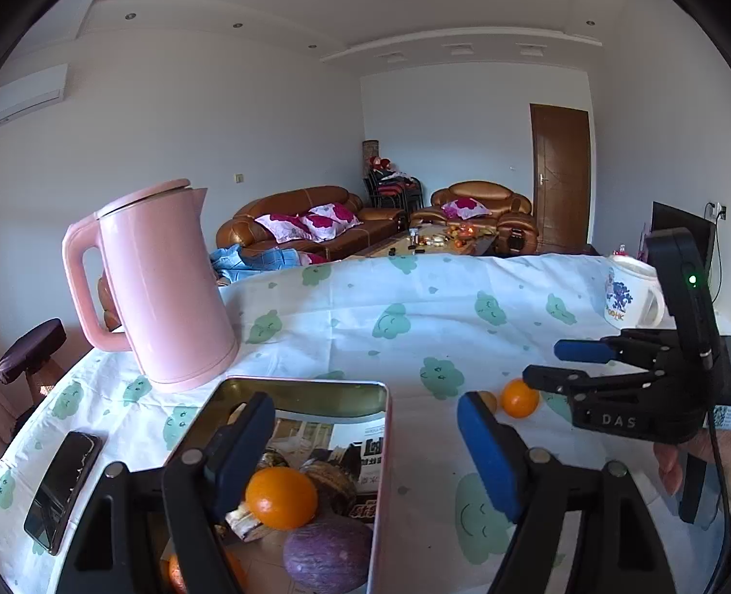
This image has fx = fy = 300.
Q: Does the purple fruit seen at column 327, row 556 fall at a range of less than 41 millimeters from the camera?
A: No.
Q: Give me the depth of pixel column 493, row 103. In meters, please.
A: About 3.252 meters.
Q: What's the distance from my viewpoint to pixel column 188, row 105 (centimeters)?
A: About 187.1 centimeters.
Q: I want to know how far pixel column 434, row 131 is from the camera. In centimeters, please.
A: About 381.2 centimeters.
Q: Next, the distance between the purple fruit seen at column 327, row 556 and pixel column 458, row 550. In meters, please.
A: About 0.087 meters.
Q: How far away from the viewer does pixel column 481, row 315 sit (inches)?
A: About 15.4 inches.
